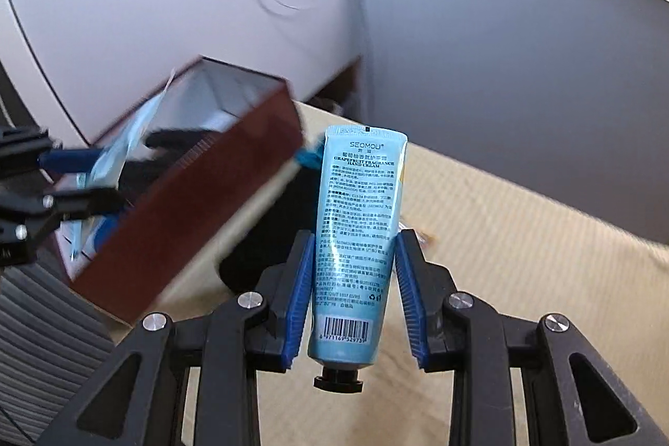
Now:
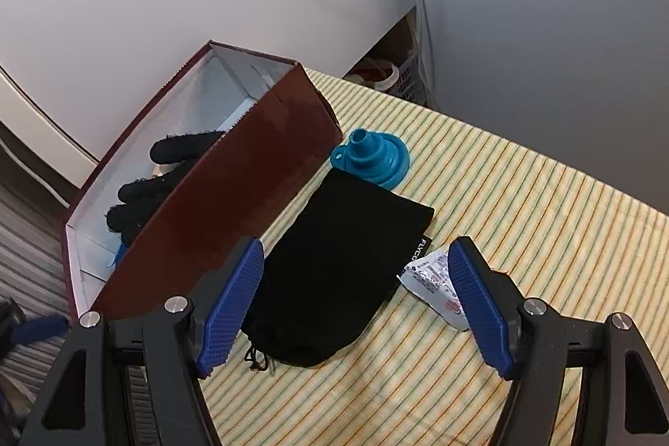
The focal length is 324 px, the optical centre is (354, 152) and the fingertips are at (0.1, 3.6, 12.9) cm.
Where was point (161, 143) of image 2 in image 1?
[155, 134]
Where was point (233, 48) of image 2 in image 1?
[224, 63]
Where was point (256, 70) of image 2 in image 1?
[241, 84]
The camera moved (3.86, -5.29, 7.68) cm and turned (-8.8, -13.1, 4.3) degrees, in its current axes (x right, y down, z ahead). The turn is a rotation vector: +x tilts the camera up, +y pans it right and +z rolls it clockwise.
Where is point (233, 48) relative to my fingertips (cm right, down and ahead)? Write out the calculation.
Match in image 1: (224, 63)
Lens distortion: significant, but it mostly cancels in the depth
Without the rotation = (224, 63) rotated by (8.8, 13.1, -4.3) degrees = (292, 22)
Shift in x = 292 - 233 = 59 px
Pixels from centre = 292 - 354 = -62 px
Depth = (focal length * move right - pixels from centre * move ahead) / shift = (324 * 3.86 - (-62) * 7.68) / 59 = (1250.64 - (-476.16)) / 59 = 1726.8 / 59 = 29.3 cm
Right of the camera ≈ -11.9 cm
Down from the camera ≈ -10.3 cm
Offset = (right, down, depth) - fingertips = (-11.9, -10.3, 29.3) - (0.1, 3.6, 12.9) = (-12.0, -13.9, 16.4) cm
Is that point where the fingertips would close? no
